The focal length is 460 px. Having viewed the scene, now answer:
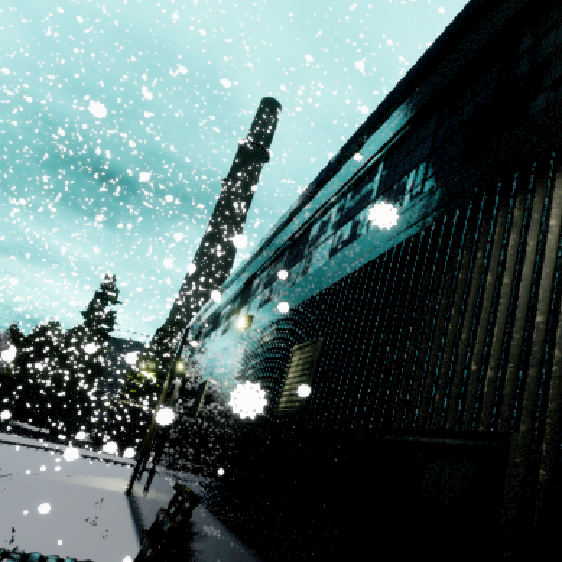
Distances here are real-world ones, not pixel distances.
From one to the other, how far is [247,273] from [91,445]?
39630mm

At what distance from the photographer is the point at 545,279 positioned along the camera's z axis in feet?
8.66

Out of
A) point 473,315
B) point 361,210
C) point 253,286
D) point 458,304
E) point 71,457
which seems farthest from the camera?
point 253,286

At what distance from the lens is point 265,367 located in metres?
7.77

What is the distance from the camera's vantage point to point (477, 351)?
116 inches

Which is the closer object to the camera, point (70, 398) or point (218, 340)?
point (218, 340)

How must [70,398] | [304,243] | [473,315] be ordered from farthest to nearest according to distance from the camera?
[70,398]
[304,243]
[473,315]

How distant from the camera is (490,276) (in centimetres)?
315

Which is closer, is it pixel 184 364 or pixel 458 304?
pixel 458 304

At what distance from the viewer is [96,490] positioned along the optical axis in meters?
19.1

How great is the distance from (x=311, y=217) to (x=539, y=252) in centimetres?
629

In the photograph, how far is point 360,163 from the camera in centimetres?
722

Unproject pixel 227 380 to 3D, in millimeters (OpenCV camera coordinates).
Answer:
(-1119, 2226, 10198)

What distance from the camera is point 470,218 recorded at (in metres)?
3.71

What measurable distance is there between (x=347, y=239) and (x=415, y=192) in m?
1.72

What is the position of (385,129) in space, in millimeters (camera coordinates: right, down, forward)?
(1521, -2114, 6756)

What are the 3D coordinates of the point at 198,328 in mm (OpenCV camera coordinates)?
(-3204, 2041, 19311)

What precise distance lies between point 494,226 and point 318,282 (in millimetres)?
3678

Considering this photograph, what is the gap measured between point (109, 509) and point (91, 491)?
10.7 feet

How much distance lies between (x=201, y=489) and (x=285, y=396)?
3.76 metres

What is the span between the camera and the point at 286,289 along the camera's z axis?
9.05m

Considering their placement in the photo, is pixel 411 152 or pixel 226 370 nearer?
pixel 411 152

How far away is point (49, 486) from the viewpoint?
58.0 feet
